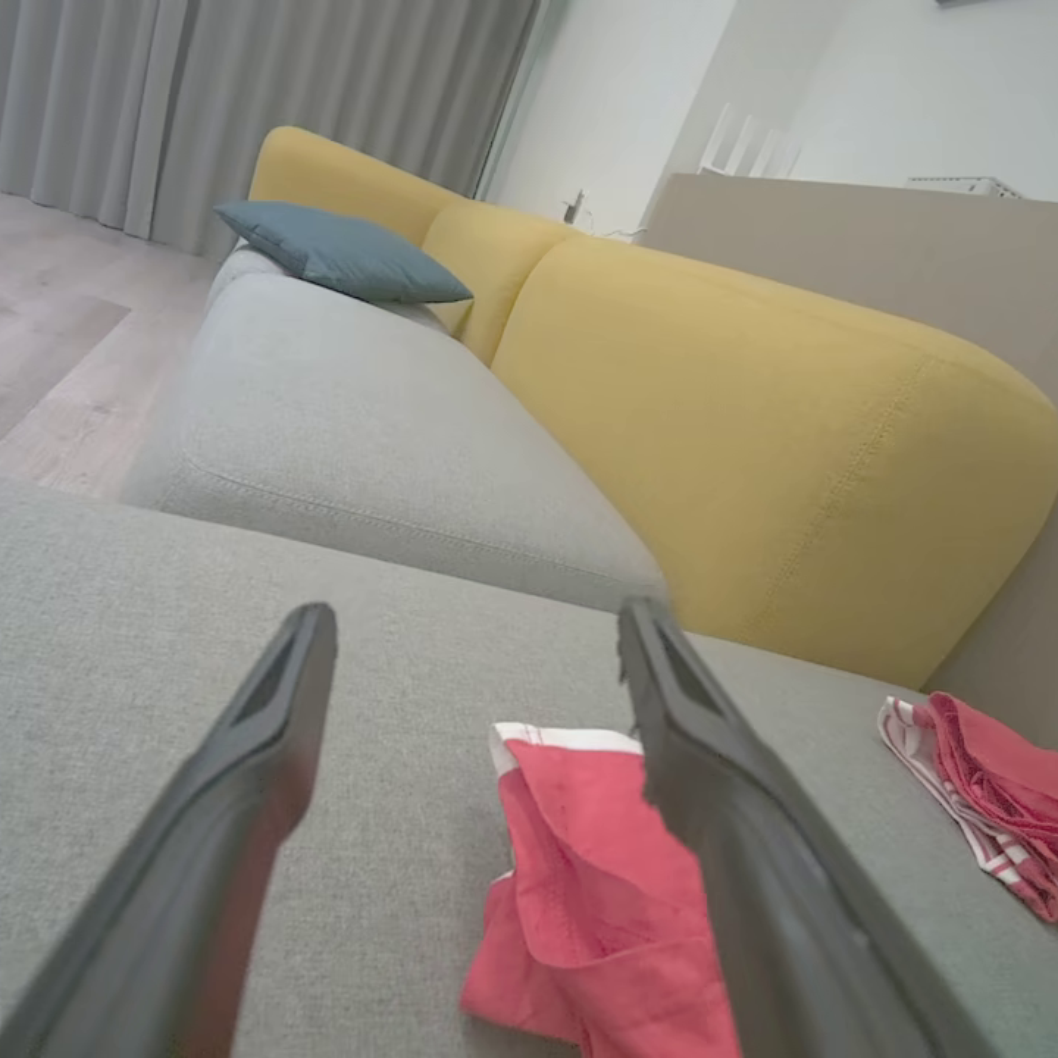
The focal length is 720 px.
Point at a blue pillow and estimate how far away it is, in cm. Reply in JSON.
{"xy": [337, 252], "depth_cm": 159.3}
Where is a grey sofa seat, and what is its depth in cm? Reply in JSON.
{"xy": [344, 438], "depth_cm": 70.8}
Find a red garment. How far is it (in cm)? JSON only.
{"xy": [1010, 776], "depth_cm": 43.0}
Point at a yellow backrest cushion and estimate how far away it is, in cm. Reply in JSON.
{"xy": [820, 453], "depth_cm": 70.8}
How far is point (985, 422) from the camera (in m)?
0.679
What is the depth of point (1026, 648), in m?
0.776
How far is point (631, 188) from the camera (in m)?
1.945
